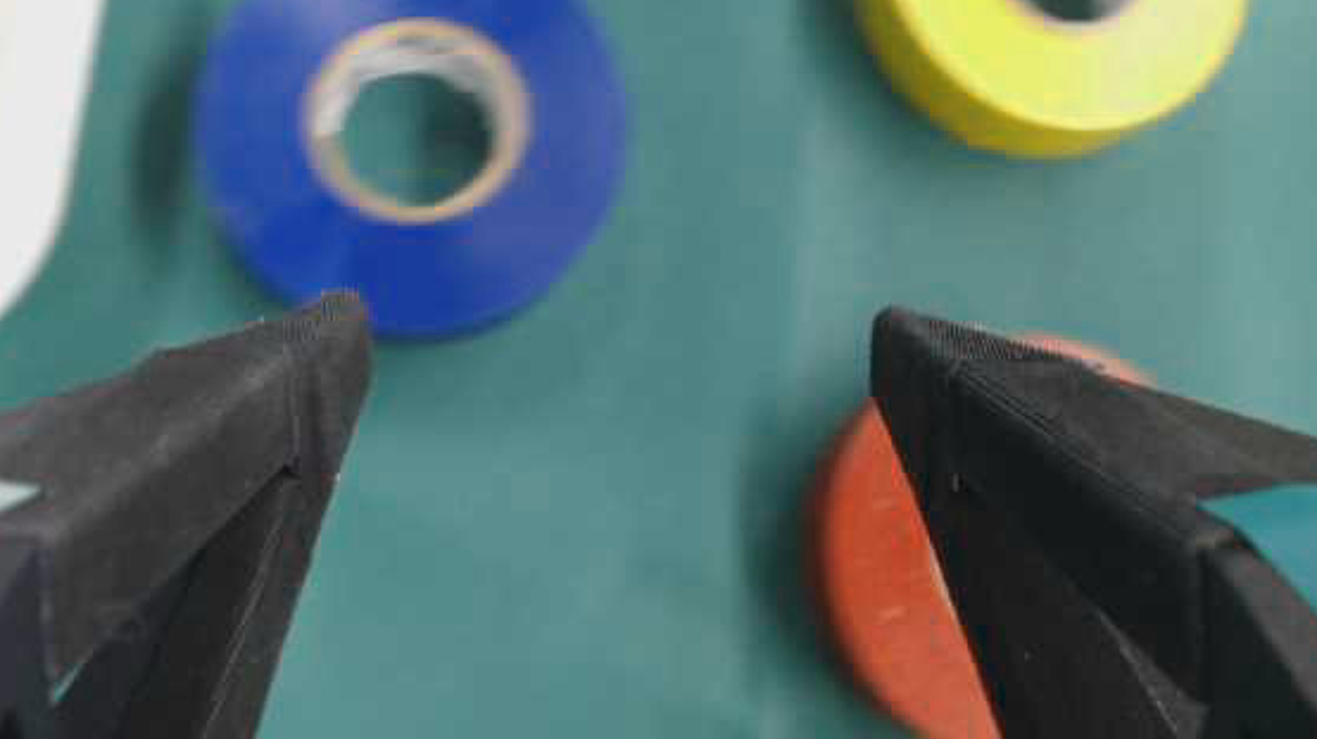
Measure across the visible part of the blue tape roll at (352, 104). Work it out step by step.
Physical span ≈ 7.3 cm
Opposite edges: (209, 53), (609, 197)
Apparent span = √((609 − 209)² + (197 − 53)²) = 425 px
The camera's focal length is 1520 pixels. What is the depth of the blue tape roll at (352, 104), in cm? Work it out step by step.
Depth = focal length × physical span / apparent span = 1520 × 7.3 / 425 = 26.1 cm
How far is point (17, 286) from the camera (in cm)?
22.9
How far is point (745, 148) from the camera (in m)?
0.294
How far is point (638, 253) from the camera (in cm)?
28.5
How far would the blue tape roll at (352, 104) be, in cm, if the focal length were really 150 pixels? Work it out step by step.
Depth = focal length × physical span / apparent span = 150 × 7.3 / 425 = 2.6 cm
